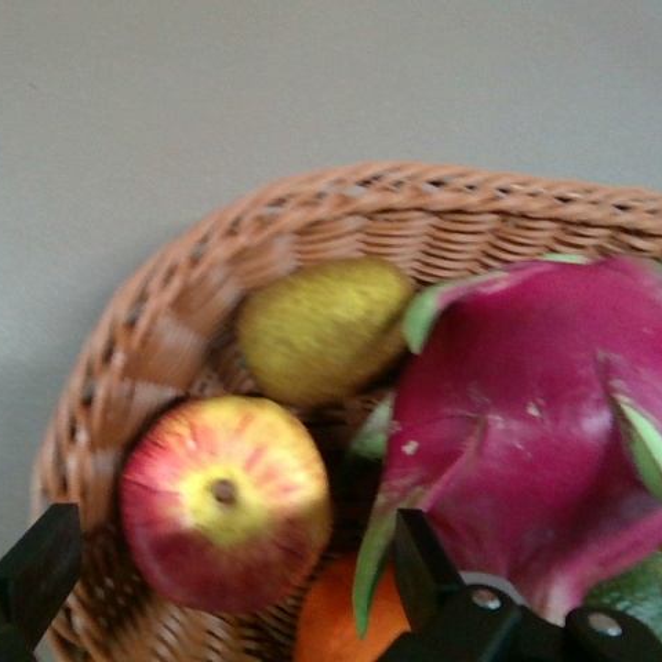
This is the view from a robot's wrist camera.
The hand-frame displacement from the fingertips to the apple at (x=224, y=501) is 5 mm to the left, 11 mm up and 3 mm forward.
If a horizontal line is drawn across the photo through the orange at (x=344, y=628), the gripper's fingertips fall above it.
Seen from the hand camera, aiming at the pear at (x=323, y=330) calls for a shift up.
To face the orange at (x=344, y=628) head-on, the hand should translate 35 mm to the right and 37 mm down.
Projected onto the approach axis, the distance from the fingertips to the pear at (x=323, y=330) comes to 19 mm.
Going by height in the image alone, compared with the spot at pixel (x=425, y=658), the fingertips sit higher.
